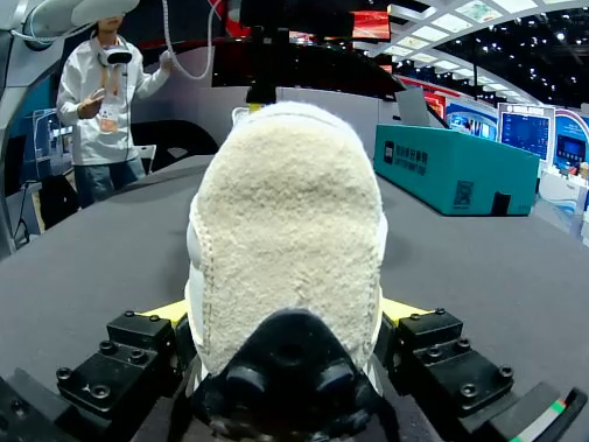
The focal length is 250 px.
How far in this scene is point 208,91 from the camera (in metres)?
2.214

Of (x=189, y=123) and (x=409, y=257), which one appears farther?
(x=189, y=123)

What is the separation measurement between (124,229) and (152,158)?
2274 millimetres

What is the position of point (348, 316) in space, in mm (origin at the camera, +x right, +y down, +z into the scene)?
(17, 30, 73)

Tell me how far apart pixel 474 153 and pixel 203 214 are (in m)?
0.418

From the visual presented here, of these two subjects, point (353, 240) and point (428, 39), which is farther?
point (428, 39)

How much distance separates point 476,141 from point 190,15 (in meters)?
3.928

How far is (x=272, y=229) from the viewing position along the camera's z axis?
0.075m

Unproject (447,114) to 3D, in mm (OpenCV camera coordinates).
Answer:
(3441, -2319, 4391)

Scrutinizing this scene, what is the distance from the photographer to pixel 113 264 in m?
0.191

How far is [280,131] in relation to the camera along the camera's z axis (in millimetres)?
75

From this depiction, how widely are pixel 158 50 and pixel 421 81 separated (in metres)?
5.406

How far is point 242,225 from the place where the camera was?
0.075 m

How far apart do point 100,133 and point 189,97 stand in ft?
5.615

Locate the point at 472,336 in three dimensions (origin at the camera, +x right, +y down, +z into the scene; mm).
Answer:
(127, 83, 127)

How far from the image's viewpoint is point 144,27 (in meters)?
2.046

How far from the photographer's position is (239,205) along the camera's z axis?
0.248 ft

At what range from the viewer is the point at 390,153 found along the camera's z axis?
56.6 centimetres

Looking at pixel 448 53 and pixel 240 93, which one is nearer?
pixel 240 93

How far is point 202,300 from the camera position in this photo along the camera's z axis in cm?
7.4

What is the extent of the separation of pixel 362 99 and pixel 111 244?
2648 millimetres

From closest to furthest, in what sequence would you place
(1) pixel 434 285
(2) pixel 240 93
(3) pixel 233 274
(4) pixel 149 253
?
(3) pixel 233 274
(1) pixel 434 285
(4) pixel 149 253
(2) pixel 240 93

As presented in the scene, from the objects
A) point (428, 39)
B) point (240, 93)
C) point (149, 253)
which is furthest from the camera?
point (428, 39)
